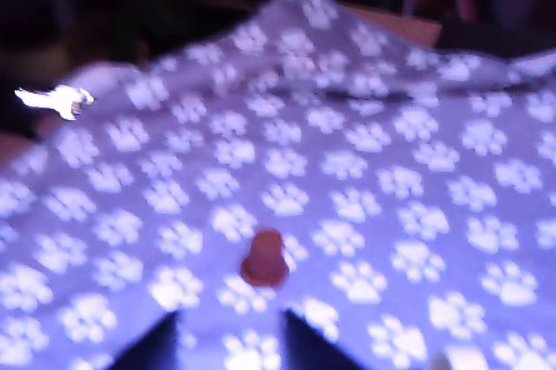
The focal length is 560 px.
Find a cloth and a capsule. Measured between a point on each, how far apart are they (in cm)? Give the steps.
Cloth: at (114, 221), depth ≈ 40.9 cm
Capsule: at (264, 255), depth ≈ 34.1 cm
Difference across the image ≈ 10.4 cm
Depth difference = 40.9 - 34.1 = 6.8 cm
Straight-line distance = sqrt(difference across the image^2 + depth difference^2) = sqrt(10.4^2 + 6.8^2) = 12.4 cm
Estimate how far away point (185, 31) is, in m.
0.599
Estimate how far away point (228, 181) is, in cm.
43.6
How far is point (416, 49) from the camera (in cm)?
50.5
